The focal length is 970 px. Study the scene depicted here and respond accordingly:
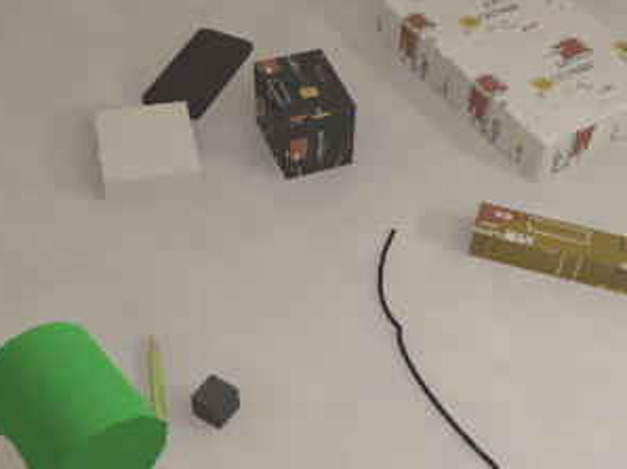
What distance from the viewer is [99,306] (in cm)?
95.0

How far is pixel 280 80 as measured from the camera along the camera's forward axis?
105.0 centimetres

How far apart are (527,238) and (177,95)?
17.31 inches

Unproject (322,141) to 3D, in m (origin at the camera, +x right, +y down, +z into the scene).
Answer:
(0.011, -0.098, 1.048)

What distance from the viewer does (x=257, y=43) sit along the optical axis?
4.028 ft

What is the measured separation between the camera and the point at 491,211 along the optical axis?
0.994 m

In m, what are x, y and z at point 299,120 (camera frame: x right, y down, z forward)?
(-0.013, -0.116, 1.014)

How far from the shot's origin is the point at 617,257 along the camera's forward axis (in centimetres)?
95.5

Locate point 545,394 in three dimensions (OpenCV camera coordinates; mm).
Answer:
(218, 149, 889)

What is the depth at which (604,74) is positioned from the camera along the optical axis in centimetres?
111.4

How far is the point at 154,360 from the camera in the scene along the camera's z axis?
2.939 feet

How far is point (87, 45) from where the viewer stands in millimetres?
1214

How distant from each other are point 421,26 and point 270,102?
23.4 cm

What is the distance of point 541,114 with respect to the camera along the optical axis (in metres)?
1.064
